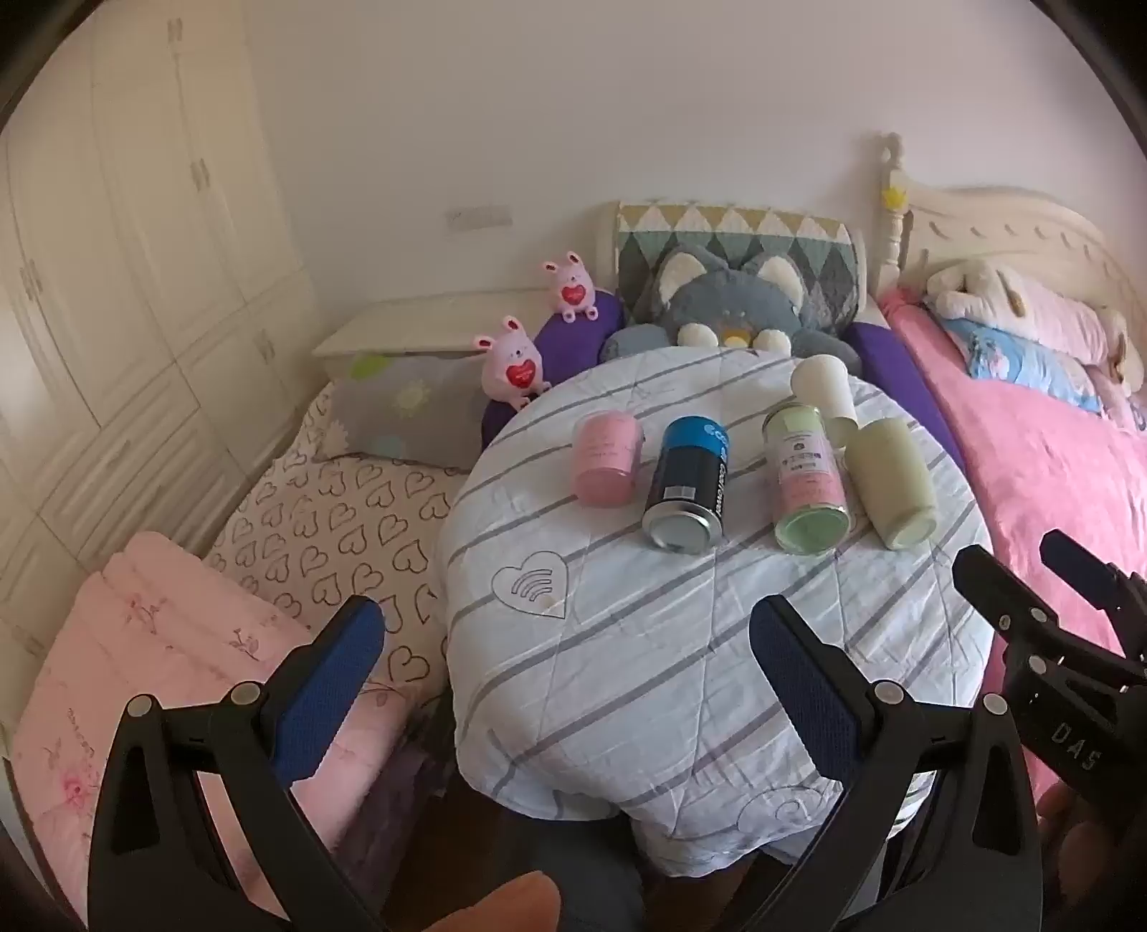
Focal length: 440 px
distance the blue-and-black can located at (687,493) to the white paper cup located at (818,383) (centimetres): 23
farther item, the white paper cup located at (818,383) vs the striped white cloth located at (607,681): white paper cup
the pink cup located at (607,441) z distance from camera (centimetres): 39
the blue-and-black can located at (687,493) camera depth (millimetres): 326
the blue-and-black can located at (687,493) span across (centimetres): 6
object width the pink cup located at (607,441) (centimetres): 6
